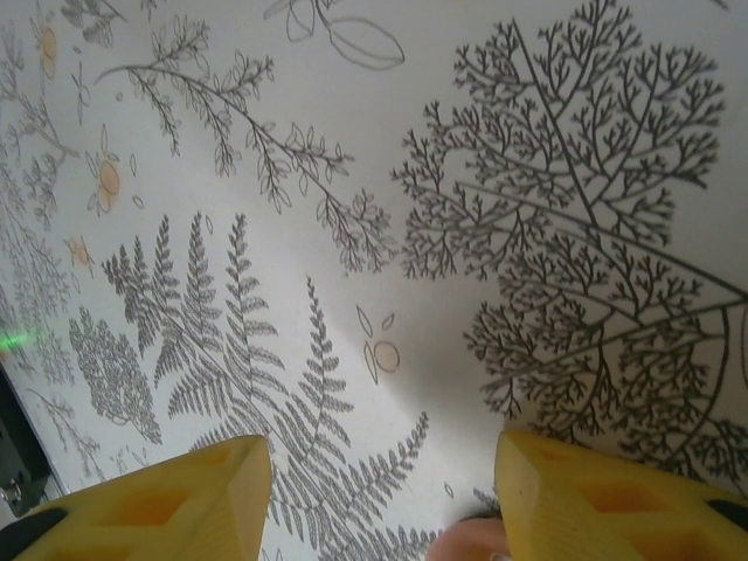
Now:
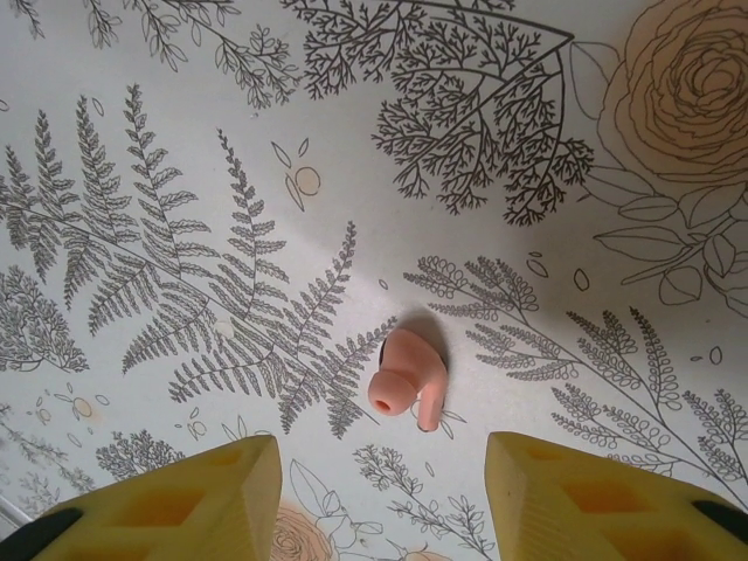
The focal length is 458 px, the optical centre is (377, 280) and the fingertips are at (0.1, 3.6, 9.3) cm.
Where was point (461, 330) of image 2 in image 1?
out of view
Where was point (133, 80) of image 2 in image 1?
[242, 210]
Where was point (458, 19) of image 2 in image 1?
[591, 239]
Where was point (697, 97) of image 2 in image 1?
out of view
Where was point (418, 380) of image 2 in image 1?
out of view
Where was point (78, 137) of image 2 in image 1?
[189, 246]
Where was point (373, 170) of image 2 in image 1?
[459, 370]
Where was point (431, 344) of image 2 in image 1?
out of view
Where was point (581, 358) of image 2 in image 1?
out of view
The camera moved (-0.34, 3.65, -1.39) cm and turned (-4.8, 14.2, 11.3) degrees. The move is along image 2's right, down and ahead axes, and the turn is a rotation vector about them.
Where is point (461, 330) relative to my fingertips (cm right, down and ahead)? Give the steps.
In image 1: out of view, so can't triangulate
Depth by eye ≈ 12.1 cm
Right of the camera = (x − centre x) × depth / focal length = (461 − 377) × 12.1 / 458 = 2.2 cm
Down from the camera = (y − centre y) × depth / focal length = (330 − 280) × 12.1 / 458 = 1.3 cm
Offset = (right, down, depth) − fingertips = (2.2, 1.3, 12.1) − (0.1, 3.6, 9.3) = (2.1, -2.3, 2.8) cm
Between the fingers? no
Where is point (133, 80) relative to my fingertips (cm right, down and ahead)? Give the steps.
In image 1: (242, 210)
Lens distortion: small
Without the rotation = (242, 210) rotated by (4.8, -14.2, -11.3) degrees = (86, 203)
Shift in y = 203 − 80 = 123 px
Pixels from centre = 203 − 280 = -77 px
Depth = (focal length × move down − pixels from centre × move ahead) / shift = (458 × 3.65 − (-77) × (-1.39)) / 123 = (1671.7 − 107.03) / 123 = 1564.67 / 123 = 12.7 cm
Right of the camera = (x − centre x) × depth / focal length = (133 − 377) × 12.7 / 458 = -6.8 cm
Down from the camera = (y − centre y) × depth / focal length = (80 − 280) × 12.7 / 458 = -5.5 cm
Offset = (right, down, depth) − fingertips = (-6.8, -5.5, 12.7) − (0.1, 3.6, 9.3) = (-6.9, -9.1, 3.4) cm
Between the fingers? no
